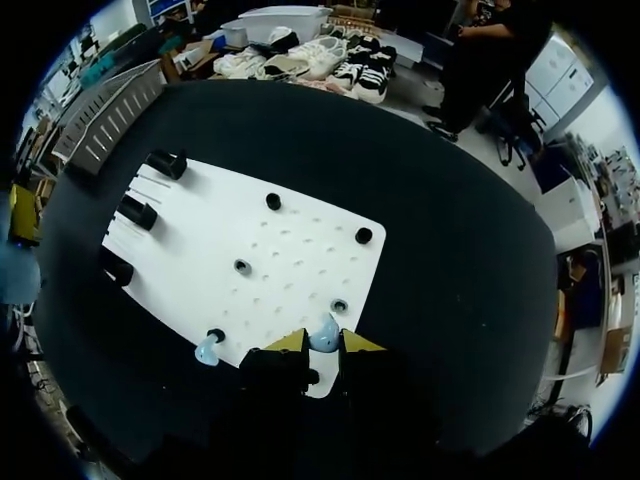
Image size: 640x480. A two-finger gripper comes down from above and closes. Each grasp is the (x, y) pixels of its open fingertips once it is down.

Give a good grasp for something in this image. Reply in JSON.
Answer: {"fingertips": [[196, 345], [236, 342]]}

